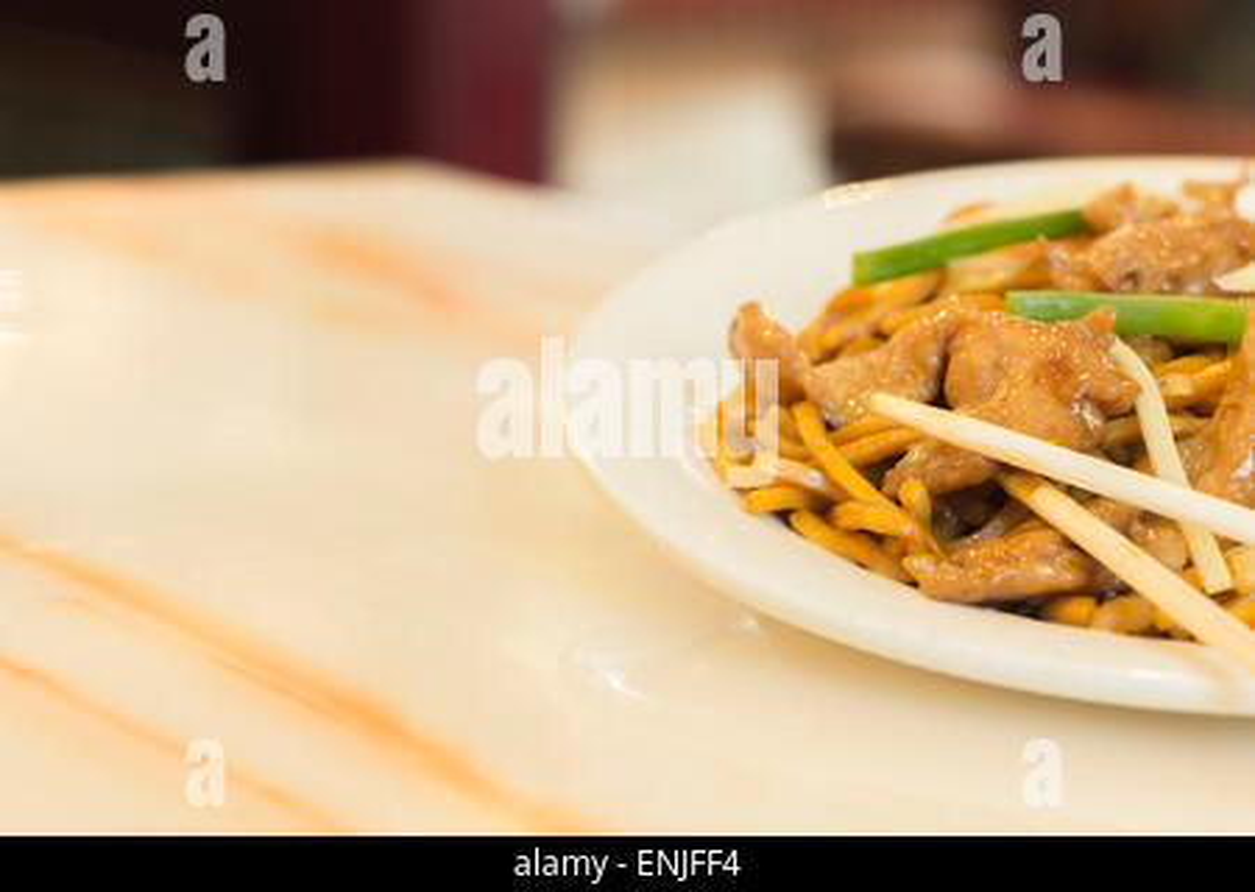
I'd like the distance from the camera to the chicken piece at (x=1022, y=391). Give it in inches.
19 in
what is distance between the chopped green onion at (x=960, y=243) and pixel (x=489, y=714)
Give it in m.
0.15 m
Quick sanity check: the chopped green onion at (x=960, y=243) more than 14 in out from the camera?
yep
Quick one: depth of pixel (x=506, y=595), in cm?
51 cm
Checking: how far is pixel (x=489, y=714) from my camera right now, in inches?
18 in
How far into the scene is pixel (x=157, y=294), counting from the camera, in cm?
71 cm
